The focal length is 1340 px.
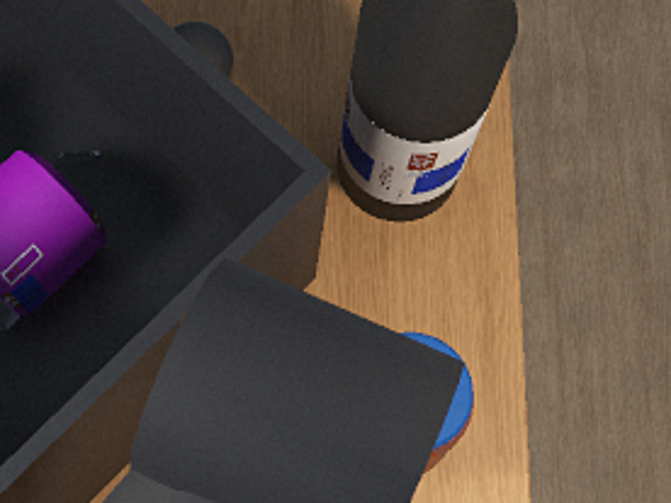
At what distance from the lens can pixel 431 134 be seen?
808mm

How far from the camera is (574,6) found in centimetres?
176.5

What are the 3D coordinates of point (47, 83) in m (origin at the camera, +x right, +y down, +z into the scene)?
(-0.215, -0.125, 0.982)

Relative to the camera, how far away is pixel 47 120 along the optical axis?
0.973 metres

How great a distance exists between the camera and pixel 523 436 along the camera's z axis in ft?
3.050

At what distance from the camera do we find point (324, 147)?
3.222 ft

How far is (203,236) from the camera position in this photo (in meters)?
0.954

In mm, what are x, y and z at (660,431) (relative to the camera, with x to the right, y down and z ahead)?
(370, 206, 1611)

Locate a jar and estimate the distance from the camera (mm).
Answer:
(20,239), 857 mm

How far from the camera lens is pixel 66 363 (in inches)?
36.30

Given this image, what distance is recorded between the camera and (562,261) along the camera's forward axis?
1664 mm
